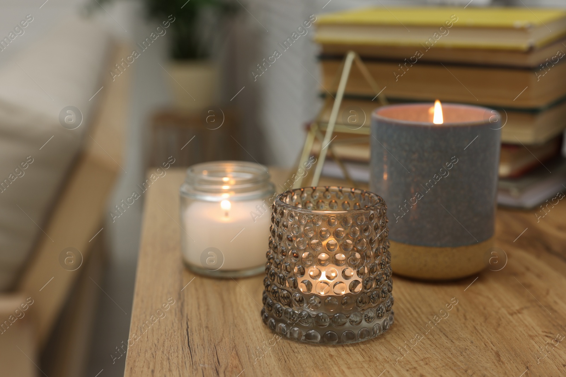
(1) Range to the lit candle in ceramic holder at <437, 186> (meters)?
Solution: 0.51 m
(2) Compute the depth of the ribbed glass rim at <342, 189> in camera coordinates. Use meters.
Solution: 0.49 m
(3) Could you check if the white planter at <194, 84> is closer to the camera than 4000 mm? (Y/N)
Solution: Y
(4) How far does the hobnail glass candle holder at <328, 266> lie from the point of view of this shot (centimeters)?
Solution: 45 cm
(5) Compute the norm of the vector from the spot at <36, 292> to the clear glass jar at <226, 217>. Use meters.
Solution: 0.22 m
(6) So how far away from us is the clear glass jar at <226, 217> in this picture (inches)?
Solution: 22 in
